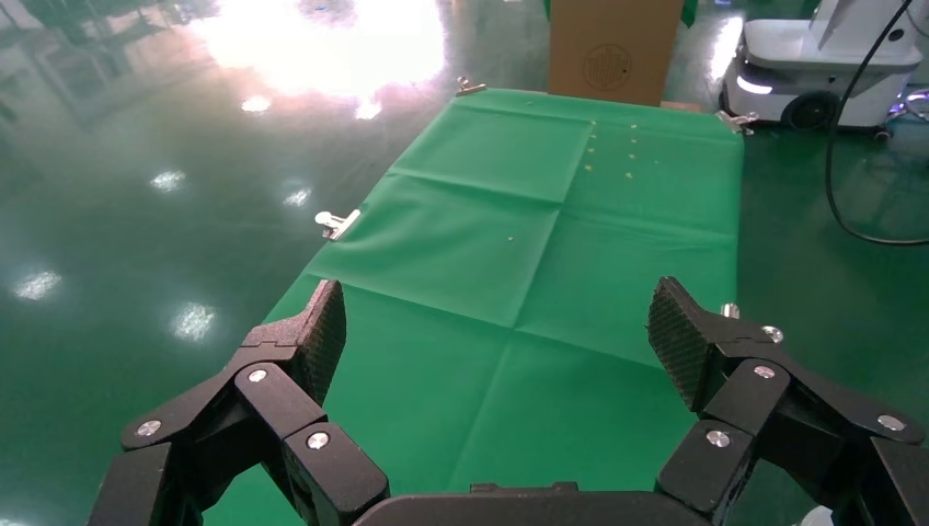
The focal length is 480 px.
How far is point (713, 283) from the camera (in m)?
0.668
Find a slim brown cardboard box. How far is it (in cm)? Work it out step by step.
Position in the image: (610, 33)
Opposite edges: (550, 49), (670, 53)
Span in the image = √((670 - 550)² + (53 - 49)²) = 120 px
Physical span ≈ 37.1 cm
Distance from the camera = focal length · physical span / span in the image = 480 · 37.1 / 120 = 148.4 cm
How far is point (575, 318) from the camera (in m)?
0.635
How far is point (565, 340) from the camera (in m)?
0.612
